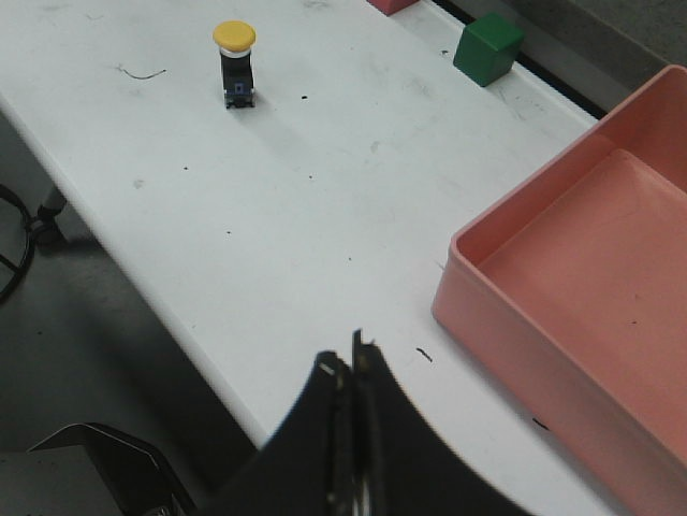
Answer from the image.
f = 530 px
the surface at <537, 443> or the surface at <273, 51> in front: surface at <537, 443>
viewer distance to the surface at <61, 31> (cm): 56.0
3D distance between the surface at <273, 51> and the surface at <294, 431> (cm): 56.0
front-most of the surface at <373, 182>, the surface at <309, 47>: surface at <373, 182>
